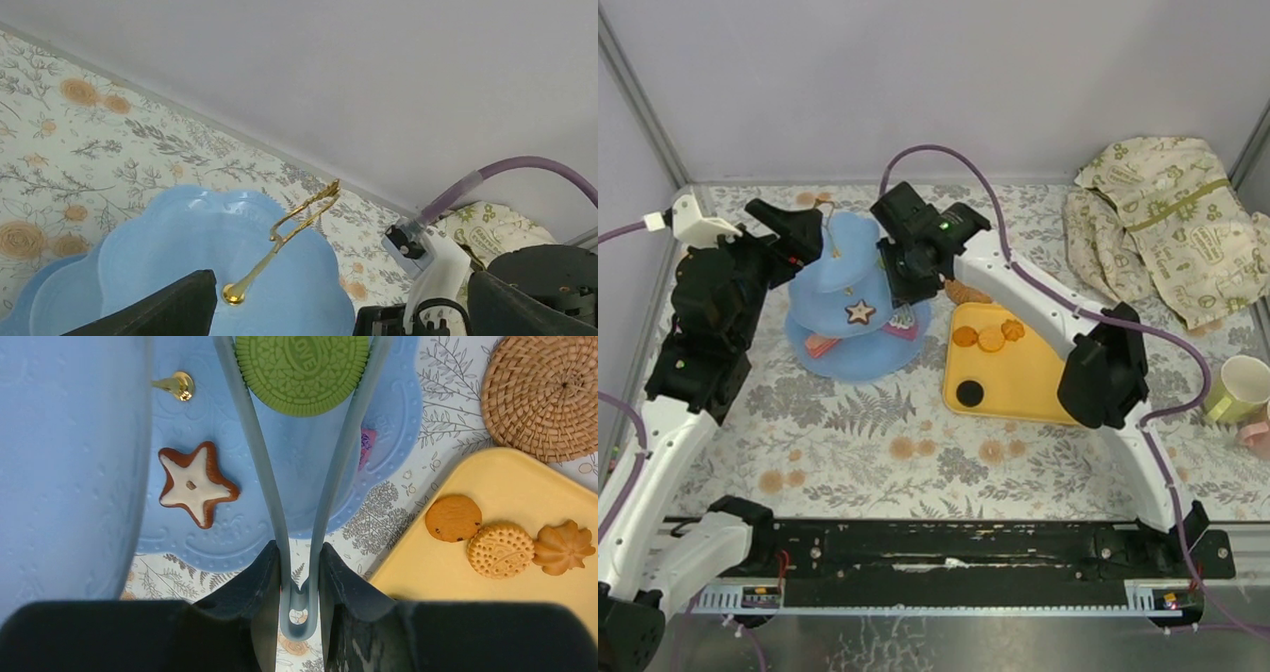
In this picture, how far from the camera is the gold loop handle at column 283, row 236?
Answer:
32.0 cm
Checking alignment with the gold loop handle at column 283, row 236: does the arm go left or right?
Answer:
left
